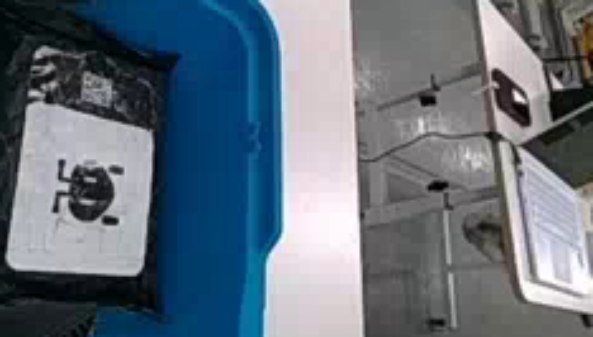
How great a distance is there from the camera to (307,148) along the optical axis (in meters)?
0.411

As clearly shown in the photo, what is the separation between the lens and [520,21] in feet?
12.894

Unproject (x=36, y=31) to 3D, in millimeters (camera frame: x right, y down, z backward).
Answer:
(-108, -57, -226)

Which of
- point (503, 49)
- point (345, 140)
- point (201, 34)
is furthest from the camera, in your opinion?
point (503, 49)

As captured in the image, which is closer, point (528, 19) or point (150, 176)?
point (150, 176)

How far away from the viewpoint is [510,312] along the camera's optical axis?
2.703 metres

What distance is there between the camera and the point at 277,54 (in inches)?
10.74

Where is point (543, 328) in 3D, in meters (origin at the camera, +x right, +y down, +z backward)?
(1.349, 0.873, -3.025)

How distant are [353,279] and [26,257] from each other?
26.7 cm

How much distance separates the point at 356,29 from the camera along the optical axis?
2.146m

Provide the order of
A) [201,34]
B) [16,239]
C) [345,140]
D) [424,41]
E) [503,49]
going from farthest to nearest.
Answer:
[424,41] > [503,49] > [345,140] > [201,34] > [16,239]

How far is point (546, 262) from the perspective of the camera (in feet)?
3.198

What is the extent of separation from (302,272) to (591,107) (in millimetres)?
771

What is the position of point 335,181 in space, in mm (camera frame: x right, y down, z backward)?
(30, 10, -432)

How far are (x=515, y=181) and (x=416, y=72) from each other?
5.324 ft

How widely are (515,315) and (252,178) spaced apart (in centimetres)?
280.7

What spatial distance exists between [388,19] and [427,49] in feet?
1.122

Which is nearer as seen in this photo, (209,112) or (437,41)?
(209,112)

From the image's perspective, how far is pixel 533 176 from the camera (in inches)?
40.03

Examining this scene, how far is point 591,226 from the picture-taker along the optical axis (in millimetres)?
1331

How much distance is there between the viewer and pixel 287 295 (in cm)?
36.3

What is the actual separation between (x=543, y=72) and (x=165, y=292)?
4.280ft

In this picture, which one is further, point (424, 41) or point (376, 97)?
point (424, 41)
